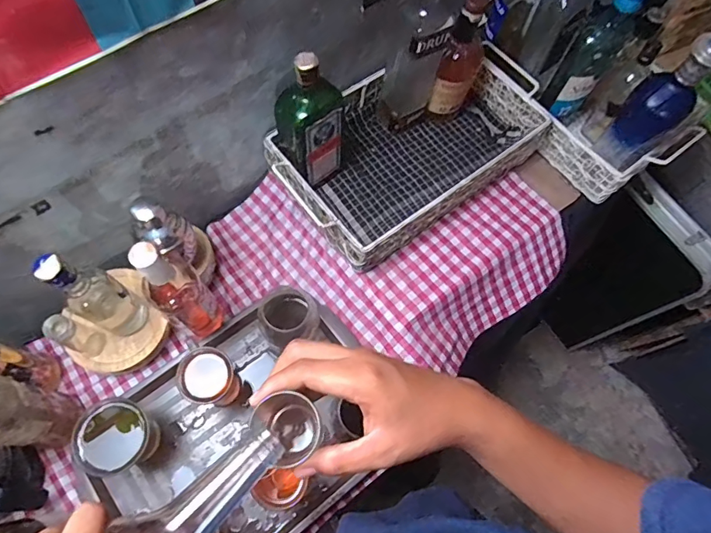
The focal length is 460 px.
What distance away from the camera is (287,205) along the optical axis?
777 mm

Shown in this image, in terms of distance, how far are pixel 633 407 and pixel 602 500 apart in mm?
1264

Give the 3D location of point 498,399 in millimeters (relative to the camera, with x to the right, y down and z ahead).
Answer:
(106, 99, 350)

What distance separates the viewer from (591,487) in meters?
0.350

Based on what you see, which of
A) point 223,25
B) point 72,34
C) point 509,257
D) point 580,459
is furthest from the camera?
point 509,257

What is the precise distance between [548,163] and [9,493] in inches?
37.23

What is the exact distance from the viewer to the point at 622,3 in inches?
25.49

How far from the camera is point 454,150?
0.838m

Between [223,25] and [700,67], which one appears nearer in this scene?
[223,25]

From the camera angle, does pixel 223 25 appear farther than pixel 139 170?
No

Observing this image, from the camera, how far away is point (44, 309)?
64.2 centimetres

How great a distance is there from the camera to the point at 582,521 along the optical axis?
1.156 ft

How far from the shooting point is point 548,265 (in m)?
0.809

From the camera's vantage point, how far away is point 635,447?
1.365 metres

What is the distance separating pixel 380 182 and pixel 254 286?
0.276 meters

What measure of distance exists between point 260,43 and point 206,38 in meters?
0.078

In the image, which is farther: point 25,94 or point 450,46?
point 450,46

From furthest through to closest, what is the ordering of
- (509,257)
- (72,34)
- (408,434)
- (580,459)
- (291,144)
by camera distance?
1. (509,257)
2. (291,144)
3. (72,34)
4. (580,459)
5. (408,434)

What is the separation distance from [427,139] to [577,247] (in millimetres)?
601

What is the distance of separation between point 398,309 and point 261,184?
0.320 m

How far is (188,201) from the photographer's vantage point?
2.305ft

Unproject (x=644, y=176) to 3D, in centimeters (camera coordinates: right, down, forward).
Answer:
(60.1, -18.8, 100.3)

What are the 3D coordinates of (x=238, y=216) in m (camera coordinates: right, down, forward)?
(-0.204, -0.086, 0.791)
